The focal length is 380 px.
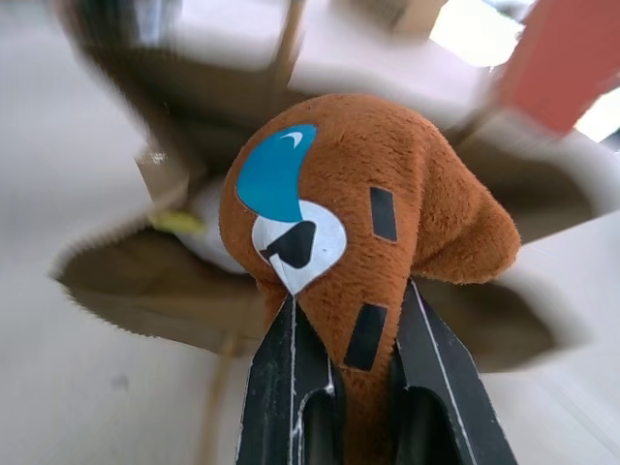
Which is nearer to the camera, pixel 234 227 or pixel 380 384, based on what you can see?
pixel 380 384

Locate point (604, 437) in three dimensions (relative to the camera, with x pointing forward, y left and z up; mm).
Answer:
(212, -167, -114)

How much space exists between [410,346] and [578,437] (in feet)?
0.723

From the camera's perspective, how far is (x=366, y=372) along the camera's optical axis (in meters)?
0.060

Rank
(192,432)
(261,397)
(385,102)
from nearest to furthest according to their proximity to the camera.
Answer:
(261,397), (385,102), (192,432)

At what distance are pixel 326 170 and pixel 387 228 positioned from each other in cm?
1.6

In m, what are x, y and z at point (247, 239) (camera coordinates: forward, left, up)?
(0.082, 0.012, -0.002)

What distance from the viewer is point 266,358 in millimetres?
61

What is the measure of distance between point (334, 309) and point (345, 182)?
0.023m

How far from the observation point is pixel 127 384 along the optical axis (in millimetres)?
171

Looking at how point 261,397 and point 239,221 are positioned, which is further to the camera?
point 239,221

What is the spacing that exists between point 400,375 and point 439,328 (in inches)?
0.48

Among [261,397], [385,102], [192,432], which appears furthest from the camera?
[192,432]

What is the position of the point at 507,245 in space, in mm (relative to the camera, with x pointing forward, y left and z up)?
(82, -44, -3)

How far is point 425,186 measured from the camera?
74 mm

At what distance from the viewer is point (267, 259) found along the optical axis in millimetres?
75

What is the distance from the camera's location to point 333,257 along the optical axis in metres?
0.065

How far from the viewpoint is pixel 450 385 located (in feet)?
0.187

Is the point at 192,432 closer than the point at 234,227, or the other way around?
the point at 234,227

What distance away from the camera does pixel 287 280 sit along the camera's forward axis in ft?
0.226

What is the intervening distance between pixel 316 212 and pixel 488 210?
3.8 centimetres

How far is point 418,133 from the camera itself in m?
0.075

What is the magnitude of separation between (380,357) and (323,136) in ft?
0.143
